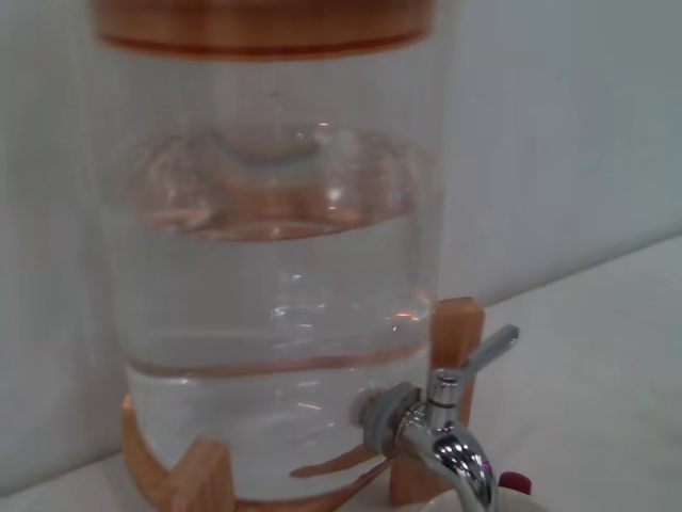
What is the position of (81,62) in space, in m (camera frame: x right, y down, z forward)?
(-0.129, -0.101, 0.335)

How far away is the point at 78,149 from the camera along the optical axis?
0.35 meters

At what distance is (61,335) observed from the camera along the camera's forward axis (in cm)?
39.0

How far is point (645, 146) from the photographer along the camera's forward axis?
2.024 ft

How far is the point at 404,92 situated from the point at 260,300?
0.26m

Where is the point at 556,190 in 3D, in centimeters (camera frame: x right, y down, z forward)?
(19.8, -6.2, 58.1)

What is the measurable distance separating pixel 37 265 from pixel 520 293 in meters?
0.41

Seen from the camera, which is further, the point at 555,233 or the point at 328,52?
the point at 555,233

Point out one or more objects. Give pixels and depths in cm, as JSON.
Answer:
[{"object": "red cup", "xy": [514, 482], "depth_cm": 33.4}, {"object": "faucet", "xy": [442, 432], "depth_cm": 26.5}]

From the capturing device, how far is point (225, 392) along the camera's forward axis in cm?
26.7

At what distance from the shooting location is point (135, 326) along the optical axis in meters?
0.27

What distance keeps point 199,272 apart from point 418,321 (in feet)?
0.35

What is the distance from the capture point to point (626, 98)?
576 millimetres

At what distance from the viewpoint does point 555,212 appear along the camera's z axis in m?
0.59

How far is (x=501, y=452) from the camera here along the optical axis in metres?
0.43

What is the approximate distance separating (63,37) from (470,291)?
1.265 feet

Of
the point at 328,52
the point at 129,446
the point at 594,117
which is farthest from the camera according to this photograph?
the point at 594,117

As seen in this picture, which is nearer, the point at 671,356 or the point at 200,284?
the point at 200,284
